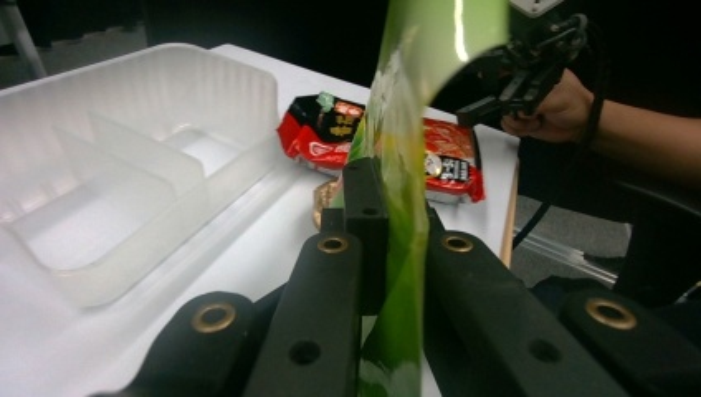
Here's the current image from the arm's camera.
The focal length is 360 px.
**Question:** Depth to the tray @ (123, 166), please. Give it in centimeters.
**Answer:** 26.3 cm

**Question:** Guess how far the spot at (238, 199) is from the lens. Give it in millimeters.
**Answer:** 340 mm

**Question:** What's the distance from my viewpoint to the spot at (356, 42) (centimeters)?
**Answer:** 115.5 cm

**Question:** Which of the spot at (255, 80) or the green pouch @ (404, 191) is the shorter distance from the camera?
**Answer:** The green pouch @ (404, 191)

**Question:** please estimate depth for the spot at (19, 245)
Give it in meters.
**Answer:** 0.196 m

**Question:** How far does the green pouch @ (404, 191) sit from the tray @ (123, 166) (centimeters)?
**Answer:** 25.6 cm

